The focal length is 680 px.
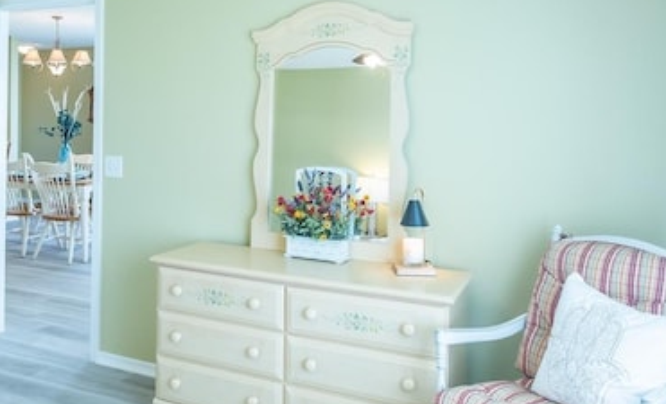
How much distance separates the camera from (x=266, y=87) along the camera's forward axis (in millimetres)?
3264

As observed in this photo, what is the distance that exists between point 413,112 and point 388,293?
2.93 ft

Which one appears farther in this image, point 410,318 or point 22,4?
point 22,4

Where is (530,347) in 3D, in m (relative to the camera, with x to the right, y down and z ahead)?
(0.69, 0.52, 2.49)

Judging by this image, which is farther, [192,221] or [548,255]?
[192,221]

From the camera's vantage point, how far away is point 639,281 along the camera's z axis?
2.33 m

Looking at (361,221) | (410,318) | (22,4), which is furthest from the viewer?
(22,4)

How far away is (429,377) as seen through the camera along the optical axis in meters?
2.46

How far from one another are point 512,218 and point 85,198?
4967mm

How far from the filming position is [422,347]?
2.47m

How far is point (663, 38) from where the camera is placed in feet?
8.66

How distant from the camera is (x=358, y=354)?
8.42ft

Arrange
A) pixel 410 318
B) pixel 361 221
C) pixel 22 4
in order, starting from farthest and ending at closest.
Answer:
pixel 22 4, pixel 361 221, pixel 410 318

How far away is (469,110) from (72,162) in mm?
4971

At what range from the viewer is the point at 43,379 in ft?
11.3

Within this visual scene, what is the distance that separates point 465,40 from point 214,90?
1235mm

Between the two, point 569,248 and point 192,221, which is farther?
point 192,221

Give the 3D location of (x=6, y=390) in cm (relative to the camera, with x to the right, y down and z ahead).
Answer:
(-166, 96, 327)

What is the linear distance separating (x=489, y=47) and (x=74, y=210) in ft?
16.8

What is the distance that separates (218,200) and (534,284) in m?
1.54

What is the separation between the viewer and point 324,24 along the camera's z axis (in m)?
3.13

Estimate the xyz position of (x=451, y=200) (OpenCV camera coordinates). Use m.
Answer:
(0.49, -0.01, 2.96)

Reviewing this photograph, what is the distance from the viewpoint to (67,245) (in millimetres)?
7362
